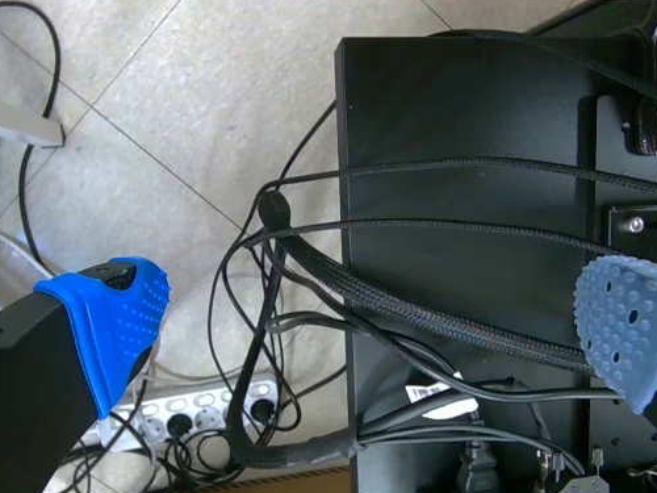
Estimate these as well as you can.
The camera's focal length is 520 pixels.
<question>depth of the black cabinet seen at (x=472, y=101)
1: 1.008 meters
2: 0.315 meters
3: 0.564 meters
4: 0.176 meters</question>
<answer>2: 0.315 meters</answer>
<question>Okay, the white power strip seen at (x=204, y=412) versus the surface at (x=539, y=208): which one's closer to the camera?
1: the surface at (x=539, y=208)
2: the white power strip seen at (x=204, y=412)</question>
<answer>1: the surface at (x=539, y=208)</answer>
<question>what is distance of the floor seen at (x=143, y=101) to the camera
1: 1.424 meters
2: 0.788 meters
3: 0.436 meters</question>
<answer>2: 0.788 meters</answer>
